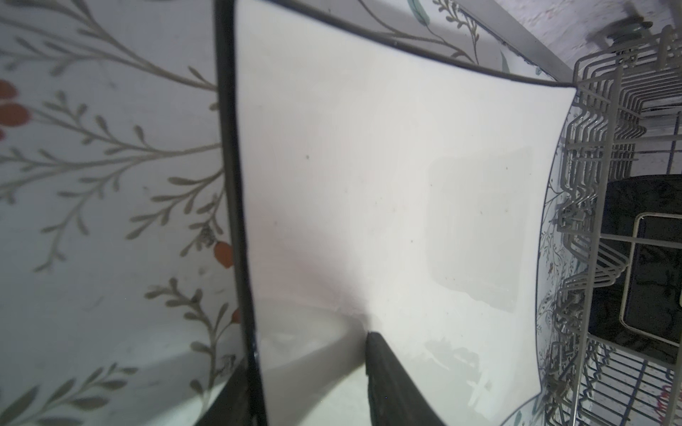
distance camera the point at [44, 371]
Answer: approximately 0.066 metres
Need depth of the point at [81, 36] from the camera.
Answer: approximately 0.063 metres
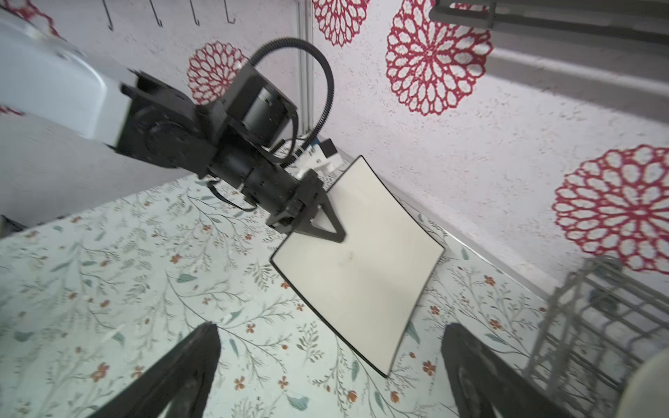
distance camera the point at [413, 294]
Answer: approximately 0.366 metres
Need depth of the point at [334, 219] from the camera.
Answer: approximately 0.335 metres
